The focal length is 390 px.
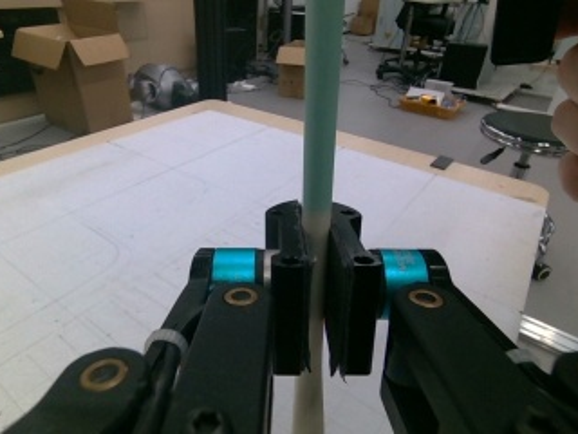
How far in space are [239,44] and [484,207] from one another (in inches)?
132.81

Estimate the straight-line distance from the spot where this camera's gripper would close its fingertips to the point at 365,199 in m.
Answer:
0.32

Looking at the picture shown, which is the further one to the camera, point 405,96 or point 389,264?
point 405,96

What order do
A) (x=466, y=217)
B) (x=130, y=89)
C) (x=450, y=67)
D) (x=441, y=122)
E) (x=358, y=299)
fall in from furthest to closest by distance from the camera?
(x=450, y=67)
(x=441, y=122)
(x=130, y=89)
(x=466, y=217)
(x=358, y=299)

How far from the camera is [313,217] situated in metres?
0.09

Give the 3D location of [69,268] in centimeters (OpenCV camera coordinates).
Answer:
(-17.4, 4.1, 30.2)

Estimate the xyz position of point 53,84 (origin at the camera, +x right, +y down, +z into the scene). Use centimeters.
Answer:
(-130.3, -73.4, 209.4)

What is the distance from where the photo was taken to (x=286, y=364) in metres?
0.08

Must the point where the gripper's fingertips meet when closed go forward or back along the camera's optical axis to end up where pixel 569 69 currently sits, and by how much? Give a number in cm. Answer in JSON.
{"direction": "forward", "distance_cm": 1.9}

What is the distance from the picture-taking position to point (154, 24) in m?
2.79

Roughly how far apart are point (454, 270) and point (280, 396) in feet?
0.61

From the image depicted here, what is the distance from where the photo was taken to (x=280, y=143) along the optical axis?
0.54 m

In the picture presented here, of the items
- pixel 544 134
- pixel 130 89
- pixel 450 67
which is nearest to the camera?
pixel 544 134

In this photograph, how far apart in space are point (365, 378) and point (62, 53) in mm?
2189

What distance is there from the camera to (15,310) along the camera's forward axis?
0.859 feet

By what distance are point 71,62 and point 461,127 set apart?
7.673 feet

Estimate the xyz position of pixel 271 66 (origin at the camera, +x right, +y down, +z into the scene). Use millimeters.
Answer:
(-158, -1362, 3532)

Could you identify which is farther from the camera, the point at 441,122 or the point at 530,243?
the point at 441,122

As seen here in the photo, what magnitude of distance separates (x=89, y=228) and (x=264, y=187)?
0.597ft

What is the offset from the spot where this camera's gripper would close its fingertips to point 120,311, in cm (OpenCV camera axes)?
(-12.2, 5.9, 15.3)

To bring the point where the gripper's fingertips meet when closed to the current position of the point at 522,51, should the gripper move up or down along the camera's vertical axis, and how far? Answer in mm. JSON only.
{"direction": "up", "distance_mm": 60}

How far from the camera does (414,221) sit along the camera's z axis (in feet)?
1.29

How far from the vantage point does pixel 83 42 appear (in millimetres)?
1852

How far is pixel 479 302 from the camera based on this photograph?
11.78 inches

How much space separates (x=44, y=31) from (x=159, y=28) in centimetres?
97.6

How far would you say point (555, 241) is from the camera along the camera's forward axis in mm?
1615

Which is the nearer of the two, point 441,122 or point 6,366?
point 6,366
